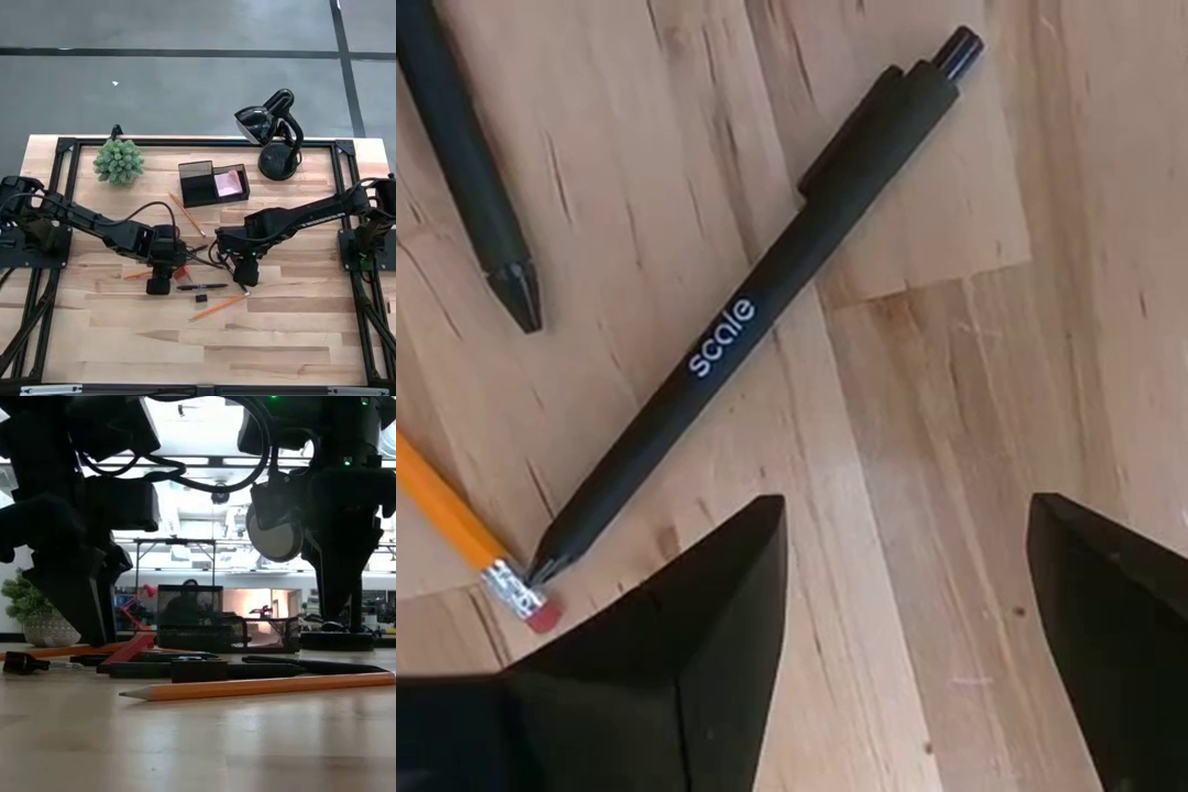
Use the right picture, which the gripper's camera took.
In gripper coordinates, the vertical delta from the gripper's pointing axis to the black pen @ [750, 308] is 23 millimetres up.
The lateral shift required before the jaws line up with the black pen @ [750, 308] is 30 millimetres left.
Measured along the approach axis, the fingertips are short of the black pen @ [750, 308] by 41 millimetres.
